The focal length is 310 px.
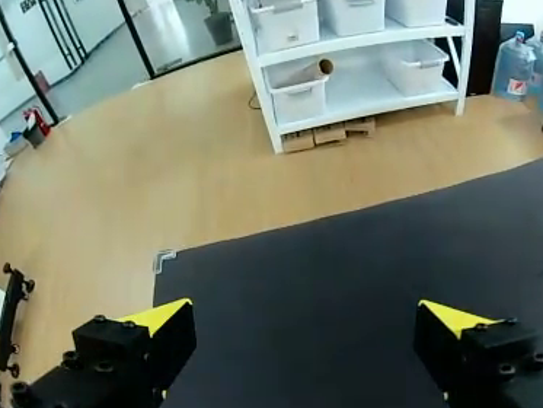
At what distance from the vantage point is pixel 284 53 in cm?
123.2

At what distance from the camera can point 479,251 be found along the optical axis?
0.33 metres

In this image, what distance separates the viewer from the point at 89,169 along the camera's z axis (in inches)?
79.20

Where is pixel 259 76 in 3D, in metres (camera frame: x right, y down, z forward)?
(-0.062, -0.580, 1.317)

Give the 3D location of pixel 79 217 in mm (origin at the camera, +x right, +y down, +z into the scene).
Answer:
(-1246, 99, 1697)

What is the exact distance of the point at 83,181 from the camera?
193.3cm

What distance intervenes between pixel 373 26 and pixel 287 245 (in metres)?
1.22

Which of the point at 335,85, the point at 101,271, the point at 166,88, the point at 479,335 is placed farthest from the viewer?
the point at 166,88

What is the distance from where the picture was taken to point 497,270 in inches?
12.07

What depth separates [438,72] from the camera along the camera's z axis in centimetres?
136.2

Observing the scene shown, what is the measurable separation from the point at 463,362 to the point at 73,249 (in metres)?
1.93

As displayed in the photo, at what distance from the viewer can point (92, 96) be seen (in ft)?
9.27

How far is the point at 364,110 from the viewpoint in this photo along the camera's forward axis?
1495mm

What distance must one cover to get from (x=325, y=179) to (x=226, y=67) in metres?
1.69

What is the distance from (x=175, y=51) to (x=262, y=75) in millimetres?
1851

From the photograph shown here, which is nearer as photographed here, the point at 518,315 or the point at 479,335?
the point at 479,335

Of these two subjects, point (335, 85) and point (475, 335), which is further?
point (335, 85)

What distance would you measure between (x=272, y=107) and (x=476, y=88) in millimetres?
1323

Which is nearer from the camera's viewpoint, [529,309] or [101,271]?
[529,309]

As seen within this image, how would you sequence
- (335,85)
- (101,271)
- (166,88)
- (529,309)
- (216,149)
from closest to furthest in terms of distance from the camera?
(529,309), (101,271), (335,85), (216,149), (166,88)

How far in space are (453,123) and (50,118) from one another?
153.15 inches

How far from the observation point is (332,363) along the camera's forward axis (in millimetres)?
302

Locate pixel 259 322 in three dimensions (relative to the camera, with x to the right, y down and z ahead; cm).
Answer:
(-1.6, 14.4, 35.3)
